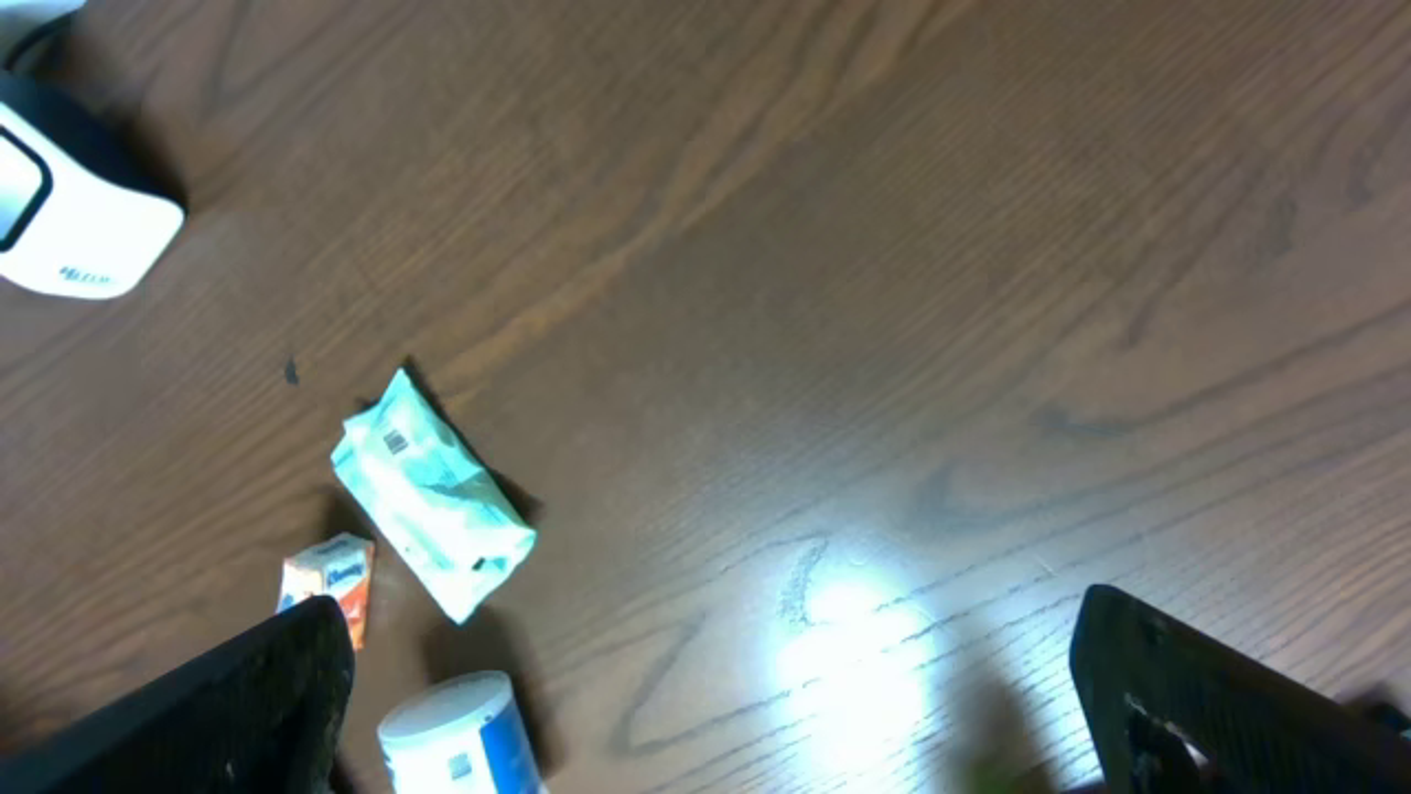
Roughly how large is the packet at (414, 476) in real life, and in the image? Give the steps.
Real span ≈ 12.8 cm
Endpoints: (364, 413), (499, 583)
Span in the image = √((499 - 364)² + (583 - 413)²) = 217 px
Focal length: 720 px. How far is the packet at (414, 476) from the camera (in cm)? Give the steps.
Depth = focal length × real span / span in the image = 720 × 12.8 / 217 = 42.5 cm
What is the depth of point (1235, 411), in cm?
33.6
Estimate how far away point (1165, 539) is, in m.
0.35
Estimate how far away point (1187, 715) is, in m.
0.07
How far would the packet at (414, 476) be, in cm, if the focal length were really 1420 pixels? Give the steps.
Depth = focal length × real span / span in the image = 1420 × 12.8 / 217 = 83.8 cm
